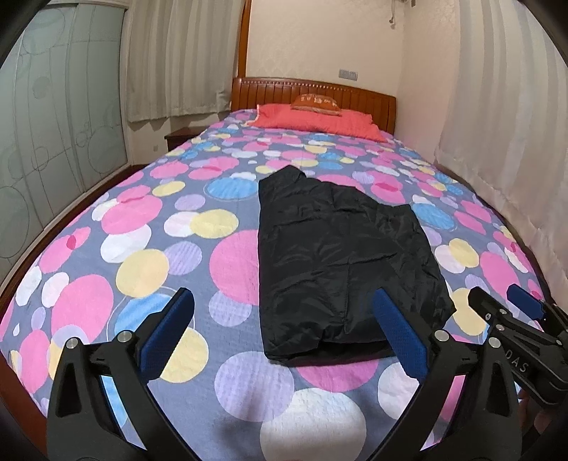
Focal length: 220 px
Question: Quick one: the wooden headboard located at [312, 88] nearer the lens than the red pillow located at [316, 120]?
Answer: no

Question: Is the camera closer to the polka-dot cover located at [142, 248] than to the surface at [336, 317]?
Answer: no

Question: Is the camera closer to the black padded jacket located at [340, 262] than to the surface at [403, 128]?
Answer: yes

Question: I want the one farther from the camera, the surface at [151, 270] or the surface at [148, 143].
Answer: the surface at [148, 143]

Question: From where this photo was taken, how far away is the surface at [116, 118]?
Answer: 5.3 ft

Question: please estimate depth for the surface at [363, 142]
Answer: 4.0 ft

